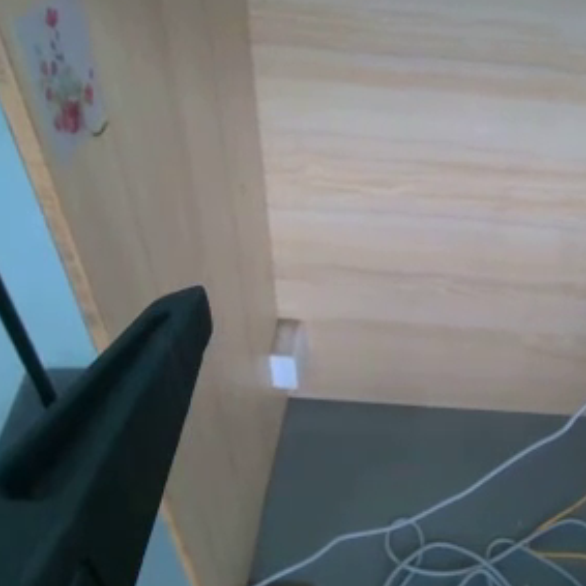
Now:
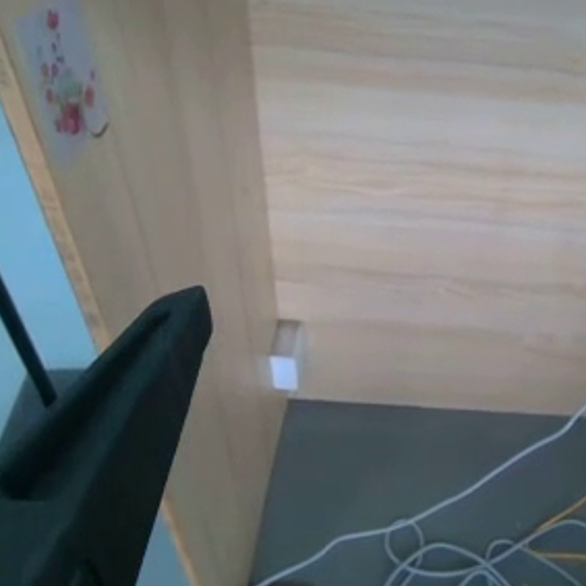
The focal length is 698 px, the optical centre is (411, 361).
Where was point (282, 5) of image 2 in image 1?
[283, 3]
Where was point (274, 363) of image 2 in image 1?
[274, 362]
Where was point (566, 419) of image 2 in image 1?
[566, 418]
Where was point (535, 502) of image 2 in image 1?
[535, 501]
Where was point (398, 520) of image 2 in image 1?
[398, 520]
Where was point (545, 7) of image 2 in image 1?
[547, 5]
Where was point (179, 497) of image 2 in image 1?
[179, 498]
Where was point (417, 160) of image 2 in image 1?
[418, 159]
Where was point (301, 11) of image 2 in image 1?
[302, 9]
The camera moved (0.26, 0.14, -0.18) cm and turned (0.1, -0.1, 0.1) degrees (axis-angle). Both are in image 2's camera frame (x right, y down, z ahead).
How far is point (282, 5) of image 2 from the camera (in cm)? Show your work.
In image 1: (283, 3)
Lens distortion: too large to triangulate
Depth by eye ≈ 74.4 cm
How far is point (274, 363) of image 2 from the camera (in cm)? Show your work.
In image 1: (274, 362)
Lens distortion: small
Without the rotation = (274, 362) rotated by (-0.1, 0.1, -0.1) degrees = (275, 363)
Disparity in x = 275 - 274 = 1 px, too small to triangulate
Depth by eye ≈ 103.9 cm
